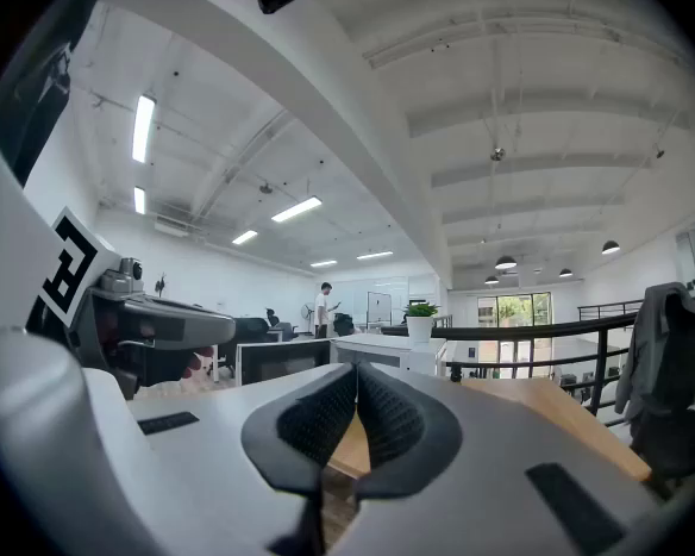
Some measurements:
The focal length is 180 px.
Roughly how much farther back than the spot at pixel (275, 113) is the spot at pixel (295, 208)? Roughly 1.27 m
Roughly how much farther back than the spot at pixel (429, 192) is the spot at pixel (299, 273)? Roughly 3.76 m
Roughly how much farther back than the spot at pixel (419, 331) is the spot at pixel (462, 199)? Roughly 3.08 m
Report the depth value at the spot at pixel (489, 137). Roughly 2.01 m
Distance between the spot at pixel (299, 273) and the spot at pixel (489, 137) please Roughly 7.16 m
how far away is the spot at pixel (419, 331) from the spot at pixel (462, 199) Roughly 4.52 m
